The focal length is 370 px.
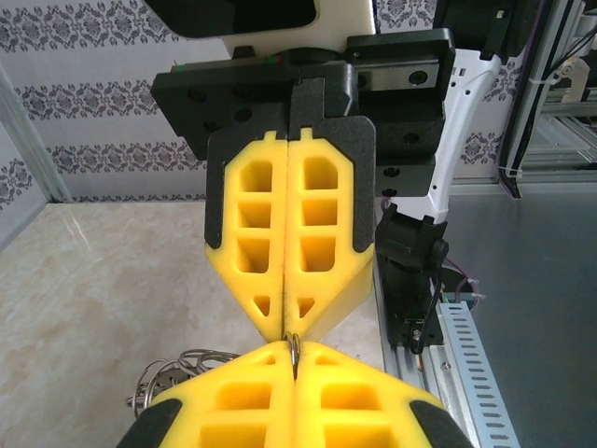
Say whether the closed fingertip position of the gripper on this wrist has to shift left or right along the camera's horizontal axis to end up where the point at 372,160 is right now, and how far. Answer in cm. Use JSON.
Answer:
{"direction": "right", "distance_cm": 2.2}

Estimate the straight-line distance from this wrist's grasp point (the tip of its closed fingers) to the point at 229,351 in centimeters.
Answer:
43.3

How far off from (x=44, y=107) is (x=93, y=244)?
0.322 meters

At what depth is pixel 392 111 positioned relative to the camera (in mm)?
136

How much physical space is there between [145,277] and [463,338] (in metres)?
0.498

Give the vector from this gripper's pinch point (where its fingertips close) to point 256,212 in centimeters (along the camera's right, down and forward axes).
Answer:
(-1.2, -3.9, 2.0)

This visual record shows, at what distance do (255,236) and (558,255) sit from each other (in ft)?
2.154

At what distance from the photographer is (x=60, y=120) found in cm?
78.0

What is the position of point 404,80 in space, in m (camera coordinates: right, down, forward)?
(0.038, -0.050, 0.125)

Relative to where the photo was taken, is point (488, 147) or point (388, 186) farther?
point (488, 147)

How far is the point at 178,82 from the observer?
4.92 inches

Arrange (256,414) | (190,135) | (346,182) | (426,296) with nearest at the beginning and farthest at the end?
(256,414), (346,182), (190,135), (426,296)

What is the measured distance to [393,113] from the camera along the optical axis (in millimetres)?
135

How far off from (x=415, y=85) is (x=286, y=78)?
0.045m

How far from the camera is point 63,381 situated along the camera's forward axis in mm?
479

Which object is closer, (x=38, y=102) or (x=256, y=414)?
(x=256, y=414)

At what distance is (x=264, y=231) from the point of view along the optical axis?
10.9cm

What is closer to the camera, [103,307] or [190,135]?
[190,135]

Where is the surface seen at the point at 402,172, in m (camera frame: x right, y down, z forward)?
(0.045, -0.023, 0.151)

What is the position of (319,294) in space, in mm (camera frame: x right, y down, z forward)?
(8, 19, 102)

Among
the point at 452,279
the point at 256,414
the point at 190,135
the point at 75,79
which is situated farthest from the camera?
the point at 75,79

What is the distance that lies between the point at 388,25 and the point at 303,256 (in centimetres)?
62.0

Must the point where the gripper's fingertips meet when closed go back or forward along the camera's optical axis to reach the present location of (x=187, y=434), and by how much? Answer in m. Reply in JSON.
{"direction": "back", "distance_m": 0.038}

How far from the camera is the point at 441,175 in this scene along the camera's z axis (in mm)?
426

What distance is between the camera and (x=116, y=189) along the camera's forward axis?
878mm

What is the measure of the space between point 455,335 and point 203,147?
46.0 centimetres

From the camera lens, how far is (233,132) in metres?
0.118
